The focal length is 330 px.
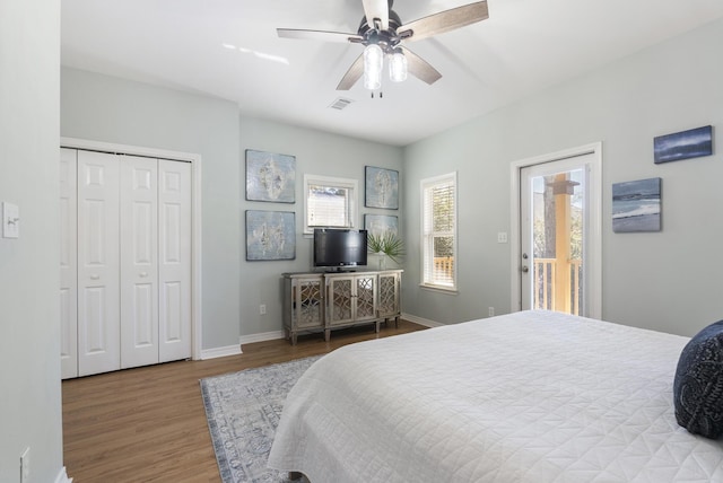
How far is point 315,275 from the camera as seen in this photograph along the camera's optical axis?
3930mm

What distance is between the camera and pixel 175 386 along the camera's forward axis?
2.71m

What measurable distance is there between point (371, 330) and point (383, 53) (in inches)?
133

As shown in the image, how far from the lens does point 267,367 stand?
10.1ft

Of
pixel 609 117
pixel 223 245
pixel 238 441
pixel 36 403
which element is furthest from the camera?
pixel 223 245

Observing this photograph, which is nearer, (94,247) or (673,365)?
(673,365)

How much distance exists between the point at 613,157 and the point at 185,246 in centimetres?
399

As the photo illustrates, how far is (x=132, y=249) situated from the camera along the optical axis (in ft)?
10.1

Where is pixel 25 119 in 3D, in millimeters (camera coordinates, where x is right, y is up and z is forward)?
(-1172, 428, 1153)

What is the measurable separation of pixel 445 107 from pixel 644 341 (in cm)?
289

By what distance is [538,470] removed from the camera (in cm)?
72

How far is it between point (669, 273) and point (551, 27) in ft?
6.49

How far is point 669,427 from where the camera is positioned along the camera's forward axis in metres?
0.84

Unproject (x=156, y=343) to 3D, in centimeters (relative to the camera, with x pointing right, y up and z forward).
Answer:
(-198, -98, 319)

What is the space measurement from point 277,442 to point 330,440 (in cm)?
37

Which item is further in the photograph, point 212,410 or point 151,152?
point 151,152

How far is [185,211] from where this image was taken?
332cm

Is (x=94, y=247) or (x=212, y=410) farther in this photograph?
(x=94, y=247)

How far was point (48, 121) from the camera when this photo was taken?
53.1 inches

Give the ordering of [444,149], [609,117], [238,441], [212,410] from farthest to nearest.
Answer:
[444,149] > [609,117] > [212,410] > [238,441]

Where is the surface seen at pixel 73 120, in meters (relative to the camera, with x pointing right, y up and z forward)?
(-2.47, 1.04, 2.84)

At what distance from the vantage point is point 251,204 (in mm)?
3945

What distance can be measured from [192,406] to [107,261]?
1.60 meters
